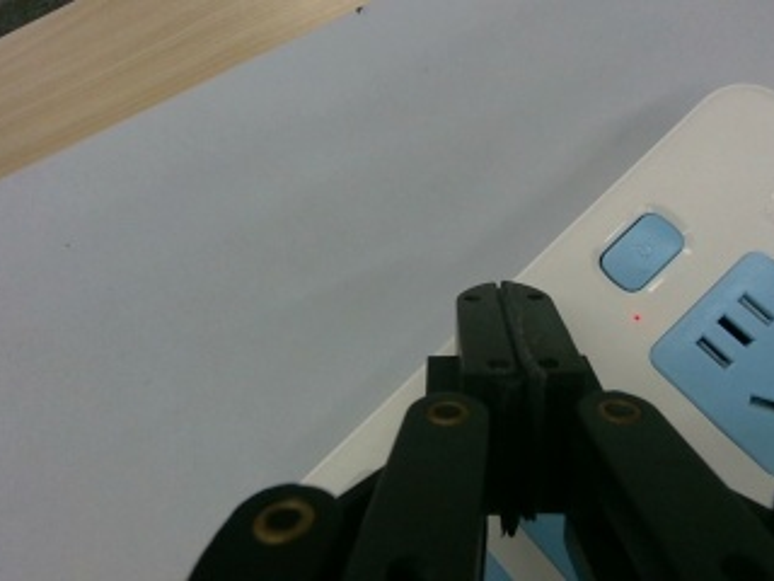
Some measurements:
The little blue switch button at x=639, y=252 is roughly 1cm across.
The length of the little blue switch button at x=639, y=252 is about 2cm.
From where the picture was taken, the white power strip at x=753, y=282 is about 11cm away.
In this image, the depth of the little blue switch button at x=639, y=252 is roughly 12cm.
